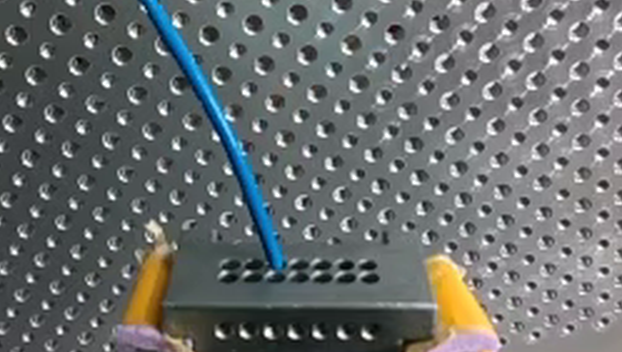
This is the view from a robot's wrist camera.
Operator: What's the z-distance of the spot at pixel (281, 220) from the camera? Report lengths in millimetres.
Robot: 390 mm
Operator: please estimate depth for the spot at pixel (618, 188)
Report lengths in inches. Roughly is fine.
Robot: 15 in
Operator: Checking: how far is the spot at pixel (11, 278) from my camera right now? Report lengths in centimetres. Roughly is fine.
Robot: 40 cm
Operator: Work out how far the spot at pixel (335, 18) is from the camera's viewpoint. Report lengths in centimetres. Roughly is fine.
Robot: 33 cm
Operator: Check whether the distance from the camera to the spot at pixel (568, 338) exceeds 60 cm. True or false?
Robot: false
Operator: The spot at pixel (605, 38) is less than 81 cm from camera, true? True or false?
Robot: true
